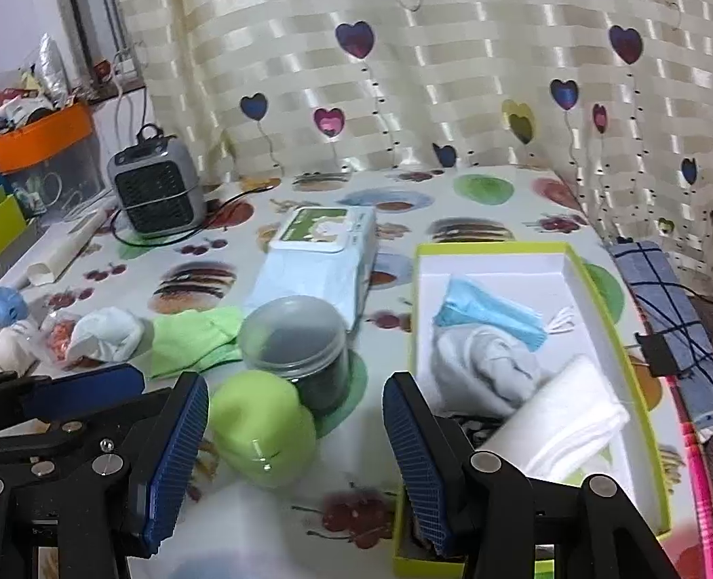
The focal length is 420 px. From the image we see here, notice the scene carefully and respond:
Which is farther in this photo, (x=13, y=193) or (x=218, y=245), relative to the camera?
(x=13, y=193)

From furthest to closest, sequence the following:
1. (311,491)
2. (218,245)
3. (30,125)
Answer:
1. (30,125)
2. (218,245)
3. (311,491)

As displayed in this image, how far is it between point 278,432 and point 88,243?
1.751 ft

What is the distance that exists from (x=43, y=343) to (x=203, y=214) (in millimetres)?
285

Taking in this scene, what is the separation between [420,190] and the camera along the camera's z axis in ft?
1.865

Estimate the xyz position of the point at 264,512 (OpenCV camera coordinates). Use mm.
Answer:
(-50, 134, 219)

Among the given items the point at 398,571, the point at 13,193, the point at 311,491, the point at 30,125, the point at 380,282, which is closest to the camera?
the point at 398,571

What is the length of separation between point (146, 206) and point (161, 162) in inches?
2.70

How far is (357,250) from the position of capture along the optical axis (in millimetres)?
336

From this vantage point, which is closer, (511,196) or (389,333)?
(389,333)

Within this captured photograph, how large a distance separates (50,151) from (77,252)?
0.895 feet

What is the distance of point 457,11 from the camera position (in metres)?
0.502

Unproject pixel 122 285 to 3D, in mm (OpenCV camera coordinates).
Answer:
(-276, -4, 441)

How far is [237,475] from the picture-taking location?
9.52 inches

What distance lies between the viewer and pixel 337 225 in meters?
0.363

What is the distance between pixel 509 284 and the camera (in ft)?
1.214

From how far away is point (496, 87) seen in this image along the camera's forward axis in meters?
0.580

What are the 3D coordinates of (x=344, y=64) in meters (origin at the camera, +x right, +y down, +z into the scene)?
(-0.008, -0.357, 0.600)

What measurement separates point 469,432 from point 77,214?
800mm

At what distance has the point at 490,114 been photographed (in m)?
0.609

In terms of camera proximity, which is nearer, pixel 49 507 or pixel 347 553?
pixel 49 507

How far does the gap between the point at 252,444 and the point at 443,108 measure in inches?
22.55

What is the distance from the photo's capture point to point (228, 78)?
59.4cm
